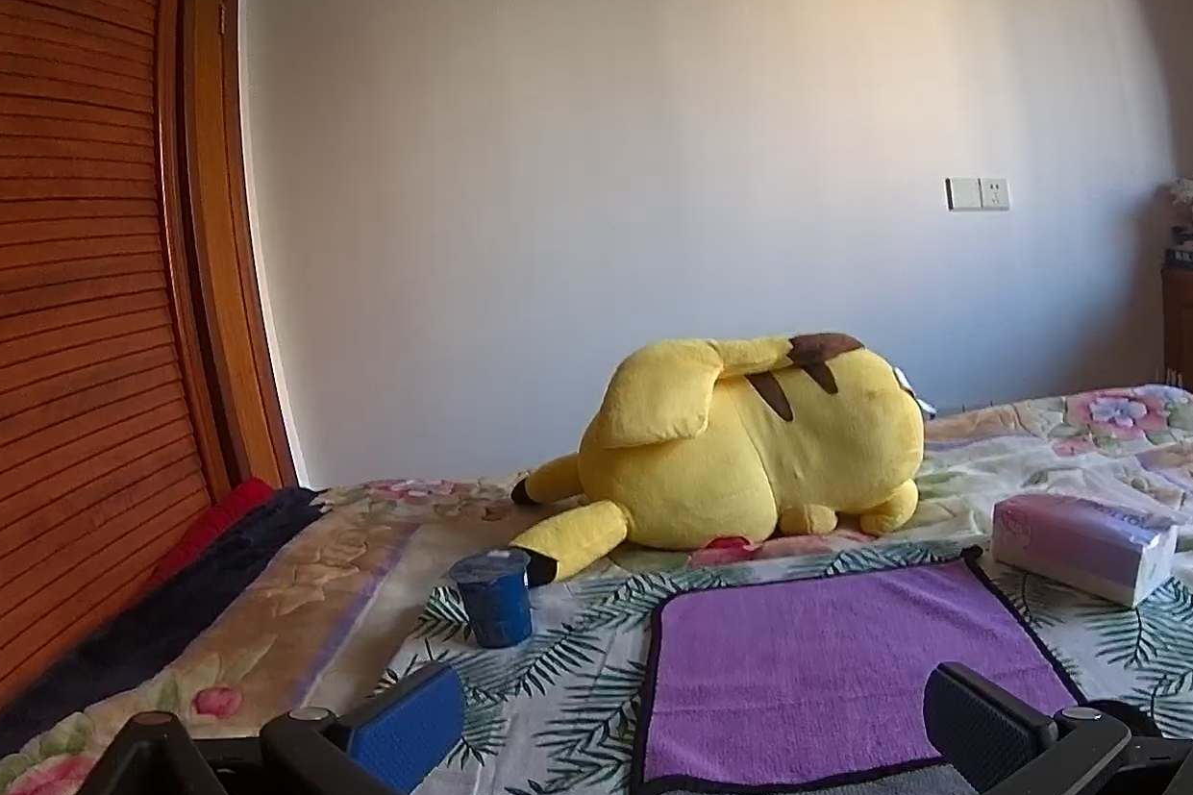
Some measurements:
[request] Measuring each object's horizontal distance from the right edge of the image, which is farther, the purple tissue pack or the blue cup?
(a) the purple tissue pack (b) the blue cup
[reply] b
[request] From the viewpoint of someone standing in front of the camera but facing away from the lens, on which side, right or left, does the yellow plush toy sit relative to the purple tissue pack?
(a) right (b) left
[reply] b
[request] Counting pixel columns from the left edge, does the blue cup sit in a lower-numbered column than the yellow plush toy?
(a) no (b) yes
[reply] b
